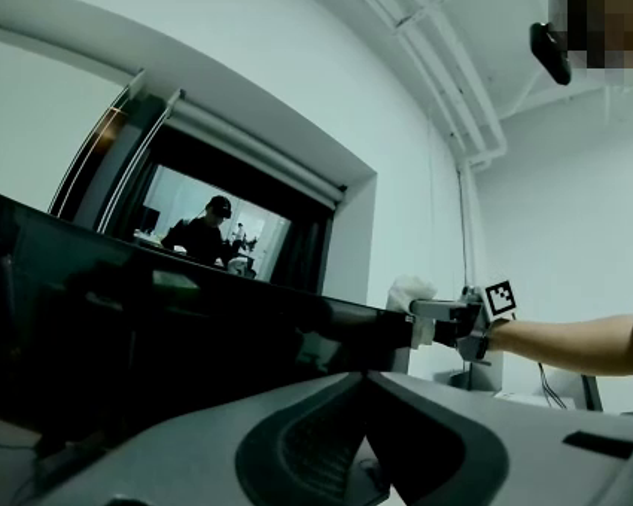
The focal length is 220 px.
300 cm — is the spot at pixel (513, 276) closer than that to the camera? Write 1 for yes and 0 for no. 1
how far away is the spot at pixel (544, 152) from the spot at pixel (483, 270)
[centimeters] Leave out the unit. 129
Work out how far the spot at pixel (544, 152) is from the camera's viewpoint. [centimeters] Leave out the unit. 127
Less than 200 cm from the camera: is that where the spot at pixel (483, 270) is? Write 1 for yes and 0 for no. 1
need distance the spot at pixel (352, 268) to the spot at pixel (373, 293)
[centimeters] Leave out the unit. 12
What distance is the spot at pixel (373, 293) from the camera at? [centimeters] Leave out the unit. 69
